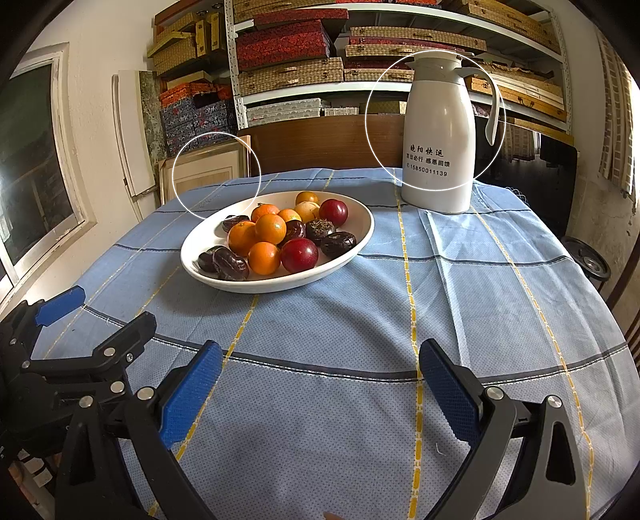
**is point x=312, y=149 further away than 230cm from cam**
no

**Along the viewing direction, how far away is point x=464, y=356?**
17.0cm

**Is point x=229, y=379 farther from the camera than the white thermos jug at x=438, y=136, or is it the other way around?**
the white thermos jug at x=438, y=136

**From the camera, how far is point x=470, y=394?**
6.6cm

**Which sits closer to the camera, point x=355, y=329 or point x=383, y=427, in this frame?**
point x=383, y=427

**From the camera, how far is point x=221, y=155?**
112.0cm

